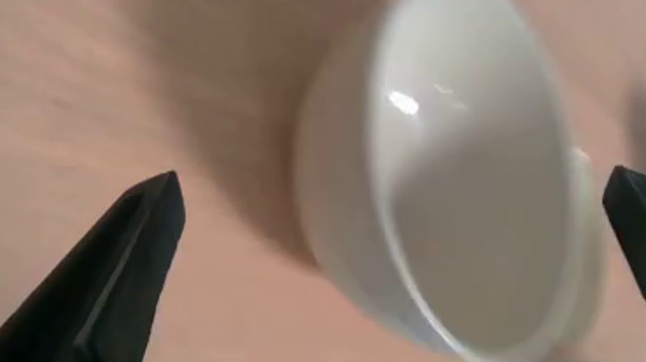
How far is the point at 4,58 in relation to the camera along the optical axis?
0.138 m

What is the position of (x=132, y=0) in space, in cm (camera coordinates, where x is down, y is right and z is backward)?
(-5.0, -5.3, -16.5)

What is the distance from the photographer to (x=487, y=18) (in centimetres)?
22.1

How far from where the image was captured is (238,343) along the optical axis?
0.600ft

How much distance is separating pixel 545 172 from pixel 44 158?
197mm

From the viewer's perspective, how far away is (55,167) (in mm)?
143

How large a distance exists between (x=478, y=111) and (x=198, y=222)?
14.0cm

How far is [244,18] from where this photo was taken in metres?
0.194

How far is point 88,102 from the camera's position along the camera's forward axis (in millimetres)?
151

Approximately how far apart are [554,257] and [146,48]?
0.175m

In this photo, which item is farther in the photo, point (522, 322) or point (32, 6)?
point (522, 322)

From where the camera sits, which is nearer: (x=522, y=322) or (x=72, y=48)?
(x=72, y=48)

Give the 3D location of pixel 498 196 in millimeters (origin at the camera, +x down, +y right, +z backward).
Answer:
(7, 79, -253)

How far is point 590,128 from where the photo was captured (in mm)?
460

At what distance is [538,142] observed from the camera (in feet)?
0.815

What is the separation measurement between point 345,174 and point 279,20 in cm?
7.1

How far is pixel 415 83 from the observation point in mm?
246

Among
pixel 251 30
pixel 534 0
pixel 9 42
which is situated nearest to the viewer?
pixel 9 42

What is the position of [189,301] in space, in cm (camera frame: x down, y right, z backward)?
(3.6, -4.0, -17.1)

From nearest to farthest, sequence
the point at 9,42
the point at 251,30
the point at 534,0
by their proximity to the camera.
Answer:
1. the point at 9,42
2. the point at 251,30
3. the point at 534,0

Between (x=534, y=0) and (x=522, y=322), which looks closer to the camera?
(x=522, y=322)

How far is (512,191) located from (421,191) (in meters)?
0.041
